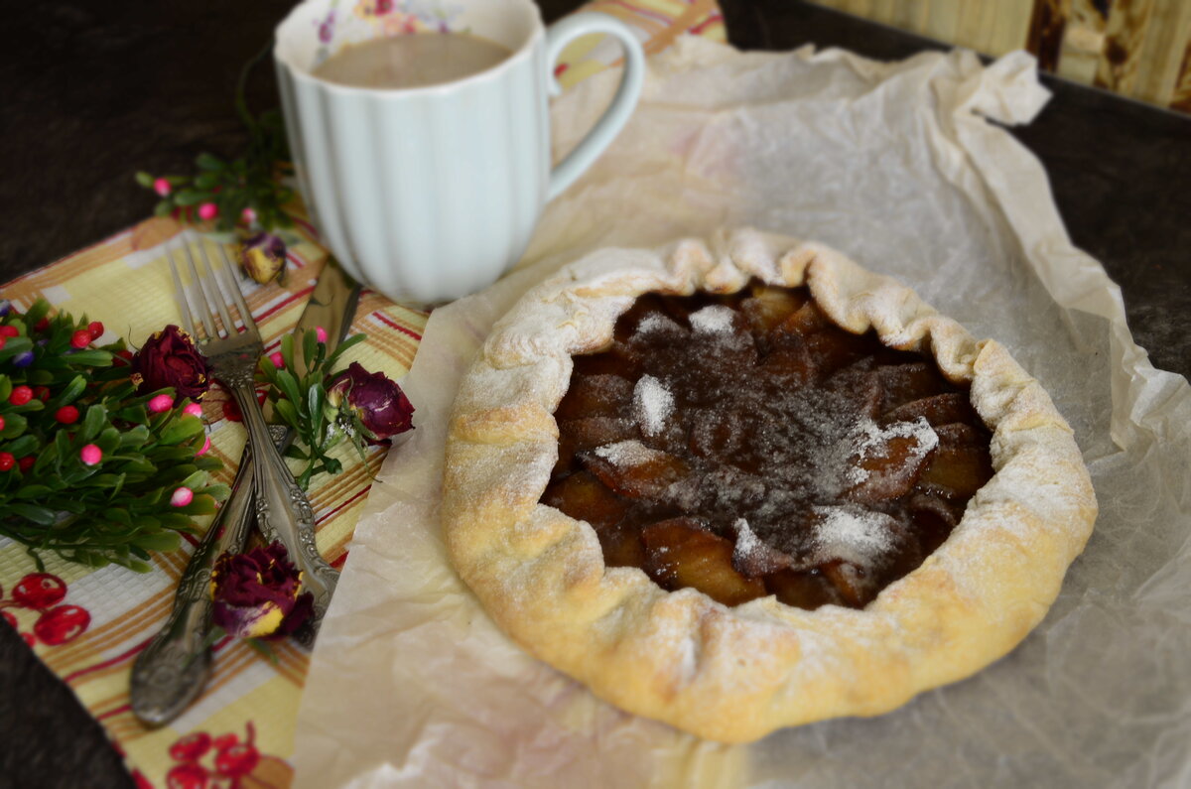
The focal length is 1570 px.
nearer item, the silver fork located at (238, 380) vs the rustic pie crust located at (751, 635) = The rustic pie crust
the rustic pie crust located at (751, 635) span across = 18.7cm
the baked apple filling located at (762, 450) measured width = 13.7cm
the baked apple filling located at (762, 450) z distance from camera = 49.8cm
